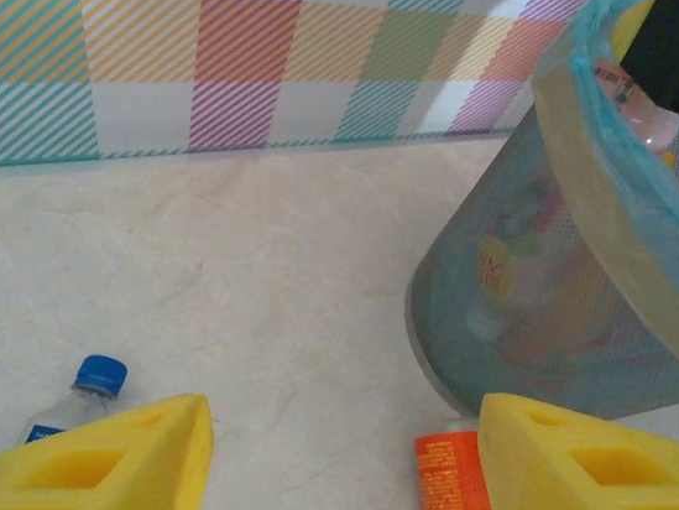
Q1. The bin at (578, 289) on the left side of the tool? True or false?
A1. False

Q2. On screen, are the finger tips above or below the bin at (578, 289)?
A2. In the camera image, the finger tips are below the bin at (578, 289).

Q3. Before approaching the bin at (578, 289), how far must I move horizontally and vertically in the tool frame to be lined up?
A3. Move the gripper 5.5 inches right and 3.2 inches down.

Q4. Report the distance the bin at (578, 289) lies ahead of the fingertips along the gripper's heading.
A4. Close to 6.9 inches.

